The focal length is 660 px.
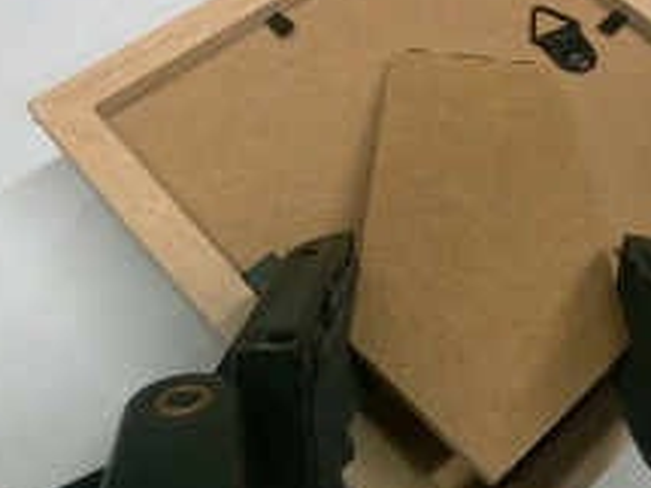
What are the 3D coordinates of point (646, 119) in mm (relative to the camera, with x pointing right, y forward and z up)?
(65, 125, 25)

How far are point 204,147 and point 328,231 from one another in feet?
0.109

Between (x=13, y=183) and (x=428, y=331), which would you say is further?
(x=13, y=183)

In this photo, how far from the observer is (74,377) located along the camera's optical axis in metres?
0.142

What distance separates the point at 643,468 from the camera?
4.71 inches

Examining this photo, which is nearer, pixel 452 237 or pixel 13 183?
pixel 452 237

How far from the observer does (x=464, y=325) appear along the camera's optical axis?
0.281ft

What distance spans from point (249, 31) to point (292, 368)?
93 millimetres

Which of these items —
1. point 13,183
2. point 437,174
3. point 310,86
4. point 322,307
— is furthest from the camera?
point 13,183

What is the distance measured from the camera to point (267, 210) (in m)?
0.122

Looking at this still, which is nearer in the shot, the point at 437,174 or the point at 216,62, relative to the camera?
the point at 437,174

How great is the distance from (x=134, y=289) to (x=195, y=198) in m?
0.036

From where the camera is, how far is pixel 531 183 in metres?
0.098

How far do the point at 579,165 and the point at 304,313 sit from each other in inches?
2.10

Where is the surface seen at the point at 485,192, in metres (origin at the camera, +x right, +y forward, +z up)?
(0.025, 0.098, 0.008)

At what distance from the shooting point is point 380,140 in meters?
0.106

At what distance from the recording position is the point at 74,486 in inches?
2.69

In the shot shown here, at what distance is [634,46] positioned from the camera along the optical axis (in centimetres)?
13.4

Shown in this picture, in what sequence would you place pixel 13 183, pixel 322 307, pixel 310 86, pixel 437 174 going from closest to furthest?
pixel 322 307 < pixel 437 174 < pixel 310 86 < pixel 13 183

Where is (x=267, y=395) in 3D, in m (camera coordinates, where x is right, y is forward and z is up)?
(-0.006, 0.071, -0.016)

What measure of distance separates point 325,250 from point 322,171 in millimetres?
36

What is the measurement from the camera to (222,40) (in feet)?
0.456

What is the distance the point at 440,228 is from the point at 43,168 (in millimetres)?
109
